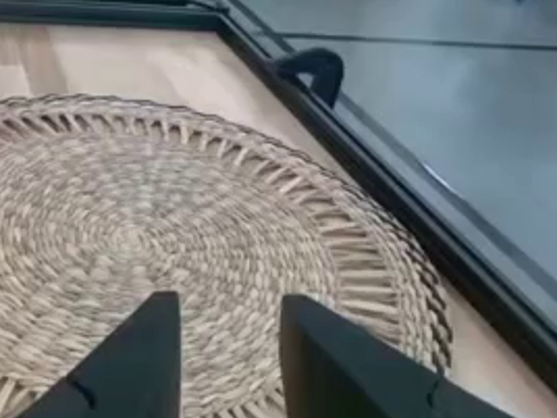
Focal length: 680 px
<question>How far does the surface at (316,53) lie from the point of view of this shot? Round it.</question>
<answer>Roughly 26in from the viewpoint.</answer>
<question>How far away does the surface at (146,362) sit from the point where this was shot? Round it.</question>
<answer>3in.</answer>
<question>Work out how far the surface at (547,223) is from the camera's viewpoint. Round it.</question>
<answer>Looks like 96in.</answer>
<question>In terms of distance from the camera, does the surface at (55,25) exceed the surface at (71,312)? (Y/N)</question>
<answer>Y</answer>
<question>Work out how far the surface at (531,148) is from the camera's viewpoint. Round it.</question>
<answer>About 116in.</answer>
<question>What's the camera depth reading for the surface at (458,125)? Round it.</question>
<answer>Looks like 117in.</answer>
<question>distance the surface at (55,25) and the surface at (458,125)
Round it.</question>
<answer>Around 98in, point to point.</answer>
